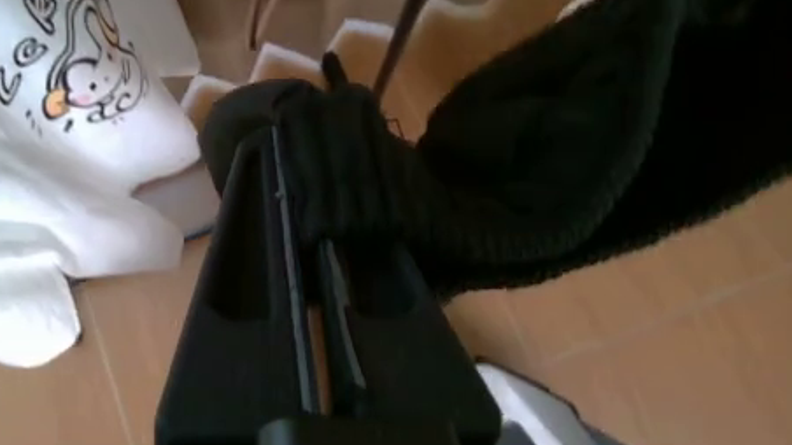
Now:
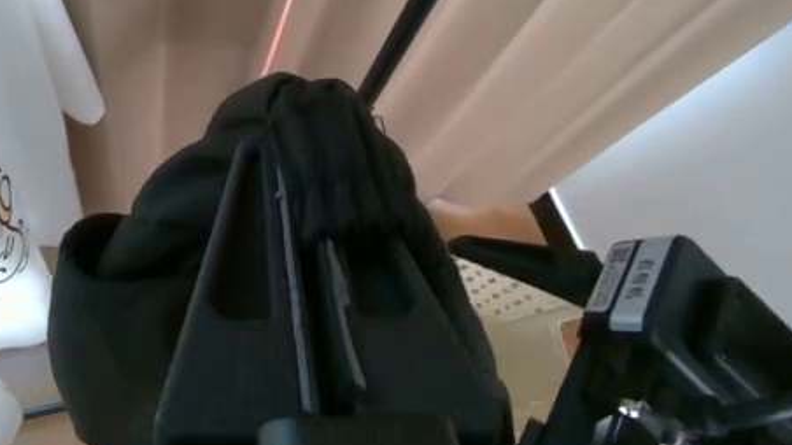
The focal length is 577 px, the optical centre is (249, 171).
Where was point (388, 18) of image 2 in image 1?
out of view
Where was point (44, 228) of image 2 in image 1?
[154, 53]
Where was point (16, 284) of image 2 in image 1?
[144, 110]
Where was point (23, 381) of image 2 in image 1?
[175, 207]
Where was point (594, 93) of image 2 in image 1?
out of view
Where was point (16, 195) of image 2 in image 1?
[117, 14]
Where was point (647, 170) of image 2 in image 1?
out of view
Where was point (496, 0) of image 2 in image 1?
out of view
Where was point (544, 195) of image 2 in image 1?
out of view
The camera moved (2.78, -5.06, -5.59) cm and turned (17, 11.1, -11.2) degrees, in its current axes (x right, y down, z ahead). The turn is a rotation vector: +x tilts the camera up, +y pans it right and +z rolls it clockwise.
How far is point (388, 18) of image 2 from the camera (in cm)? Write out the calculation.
In image 1: out of view, so can't triangulate
Depth ≈ 77.2 cm
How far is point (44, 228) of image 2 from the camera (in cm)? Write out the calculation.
In image 1: (154, 53)
Lens distortion: small
Without the rotation = (154, 53) rotated by (-17, -11.1, 11.2) degrees = (46, 196)
Shift in y = 196 - 228 = -32 px
Pixels from centre = 196 - 171 = 25 px
Depth = (focal length × move down - pixels from centre × move ahead) / shift = (577 × (-5.06) - 25 × (-5.59)) / (-32) = (-2919.62 - (-139.75)) / (-32) = -2779.87 / (-32) = 86.9 cm
